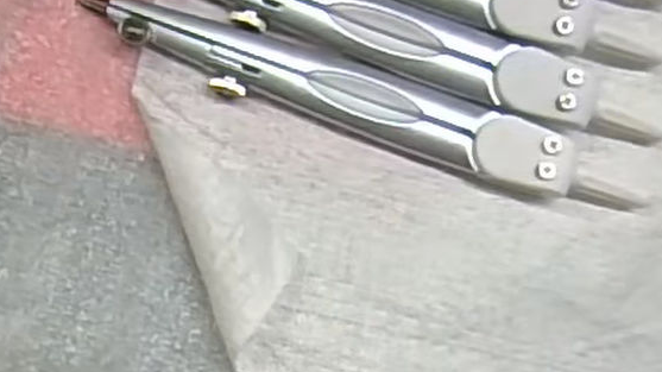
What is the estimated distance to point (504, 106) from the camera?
19.5 centimetres

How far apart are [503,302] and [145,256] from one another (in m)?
0.079

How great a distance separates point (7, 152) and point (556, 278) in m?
0.124

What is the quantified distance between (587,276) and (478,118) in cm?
4.5

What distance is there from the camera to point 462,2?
195 millimetres

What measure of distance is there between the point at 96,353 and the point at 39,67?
62 mm

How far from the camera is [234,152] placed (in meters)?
0.189

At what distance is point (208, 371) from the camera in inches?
6.96

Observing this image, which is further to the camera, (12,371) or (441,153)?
(441,153)

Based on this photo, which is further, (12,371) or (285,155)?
(285,155)

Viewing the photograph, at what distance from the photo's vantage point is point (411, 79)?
0.637 ft

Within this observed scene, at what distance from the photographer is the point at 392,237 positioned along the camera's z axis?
192mm

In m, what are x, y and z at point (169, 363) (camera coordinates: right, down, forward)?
(-0.033, 0.036, 0.176)

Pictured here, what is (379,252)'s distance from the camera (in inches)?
7.49

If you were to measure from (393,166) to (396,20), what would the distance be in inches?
1.28

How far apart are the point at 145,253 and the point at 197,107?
3.4 centimetres

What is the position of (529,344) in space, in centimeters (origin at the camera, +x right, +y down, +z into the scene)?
(4.4, 3.5, 19.6)

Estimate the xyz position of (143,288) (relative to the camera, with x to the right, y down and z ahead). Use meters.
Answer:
(-0.039, 0.021, 0.178)

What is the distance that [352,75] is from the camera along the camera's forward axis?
192 mm

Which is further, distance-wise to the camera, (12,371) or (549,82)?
(549,82)

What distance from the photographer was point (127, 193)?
0.182 m
